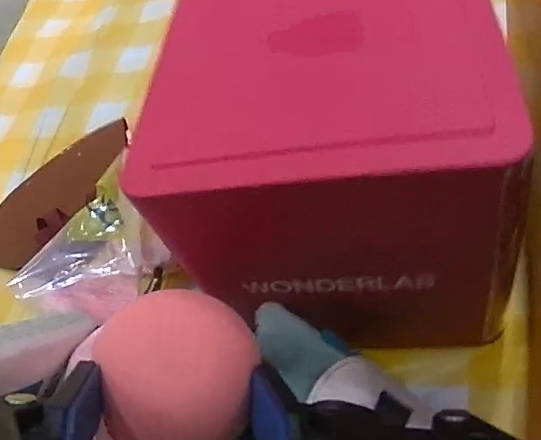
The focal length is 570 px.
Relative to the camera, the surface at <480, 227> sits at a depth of 15 cm.
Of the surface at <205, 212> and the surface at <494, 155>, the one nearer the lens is the surface at <494, 155>.
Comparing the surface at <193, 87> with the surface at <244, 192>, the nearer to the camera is the surface at <244, 192>.
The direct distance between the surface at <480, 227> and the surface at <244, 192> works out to 6 cm.
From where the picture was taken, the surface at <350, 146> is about 14 cm away.
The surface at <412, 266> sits 17 cm from the camera.
